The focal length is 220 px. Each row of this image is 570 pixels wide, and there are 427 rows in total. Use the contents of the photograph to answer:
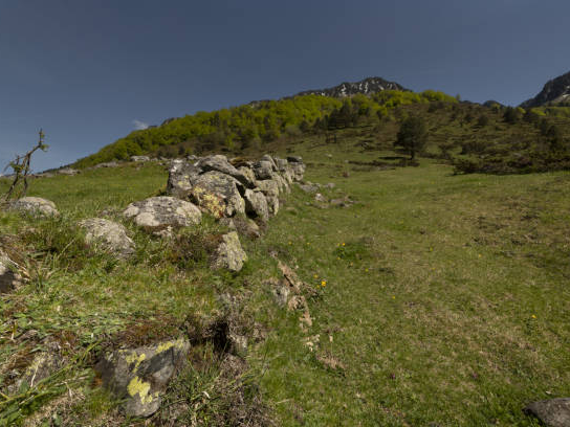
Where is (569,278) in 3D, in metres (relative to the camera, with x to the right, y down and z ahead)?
(13.84, 3.17, 9.87)

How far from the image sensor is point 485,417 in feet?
17.4

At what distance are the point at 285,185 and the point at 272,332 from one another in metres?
16.8

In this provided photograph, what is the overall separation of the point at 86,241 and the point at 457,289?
548 inches

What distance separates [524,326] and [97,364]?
12843 millimetres

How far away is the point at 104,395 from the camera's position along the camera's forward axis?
2957 millimetres

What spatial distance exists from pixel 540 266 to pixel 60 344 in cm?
1859

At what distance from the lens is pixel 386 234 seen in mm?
16080

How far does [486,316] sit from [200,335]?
1073 cm

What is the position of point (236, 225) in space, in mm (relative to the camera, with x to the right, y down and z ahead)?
(-2171, 548, 10223)

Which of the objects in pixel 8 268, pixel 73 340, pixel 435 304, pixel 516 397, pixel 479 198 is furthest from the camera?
pixel 479 198

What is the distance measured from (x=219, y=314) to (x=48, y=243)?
148 inches

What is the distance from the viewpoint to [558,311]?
8330 millimetres

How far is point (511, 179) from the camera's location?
2485 centimetres

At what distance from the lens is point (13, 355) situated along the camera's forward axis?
2.76 meters

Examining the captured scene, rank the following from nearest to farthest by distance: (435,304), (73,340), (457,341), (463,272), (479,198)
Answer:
(73,340)
(457,341)
(435,304)
(463,272)
(479,198)

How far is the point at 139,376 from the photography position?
3220 millimetres

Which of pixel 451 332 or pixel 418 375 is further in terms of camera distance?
pixel 451 332

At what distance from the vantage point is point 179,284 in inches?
211

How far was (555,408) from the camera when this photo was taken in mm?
4882

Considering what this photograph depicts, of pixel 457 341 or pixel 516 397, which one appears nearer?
pixel 516 397

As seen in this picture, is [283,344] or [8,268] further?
[283,344]

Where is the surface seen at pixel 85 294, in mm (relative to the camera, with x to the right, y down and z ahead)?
(-3501, 1434, 4097)
